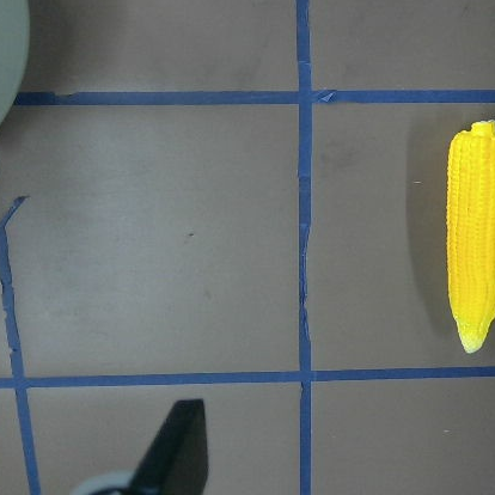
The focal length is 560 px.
Quick one: is the corn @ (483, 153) leftward of the tool tip? True or false?
False
What's the remaining forward stroke to the corn in centimetres?
25
